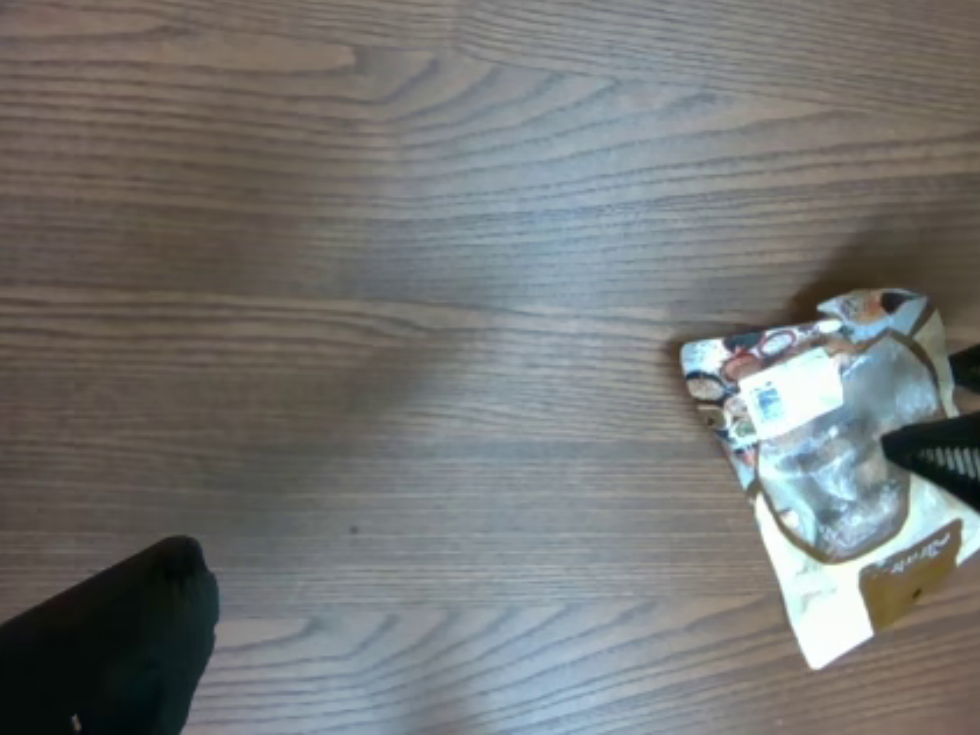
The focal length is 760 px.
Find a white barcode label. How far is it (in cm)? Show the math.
Location: (790, 394)
Edge pixels: (750, 411), (839, 375)
Size in the image = √((839 − 750)² + (411 − 375)²) = 96 px
Physical size ≈ 5.2 cm
Distance = focal length × physical size ÷ size in the image = 760 × 5.2 ÷ 96 = 41.2 cm
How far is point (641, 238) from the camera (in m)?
0.406
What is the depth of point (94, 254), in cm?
34.4
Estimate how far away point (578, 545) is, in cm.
41.3
